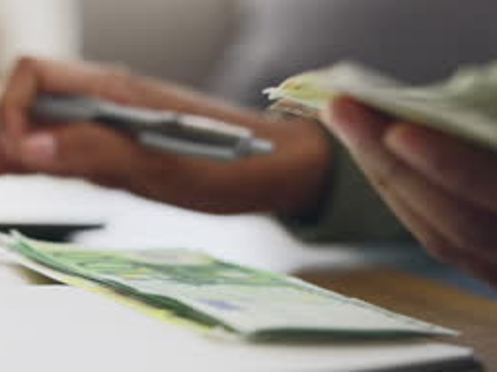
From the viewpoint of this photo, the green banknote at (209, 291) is 541 millimetres away.
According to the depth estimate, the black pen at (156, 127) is 717 millimetres from the camera.
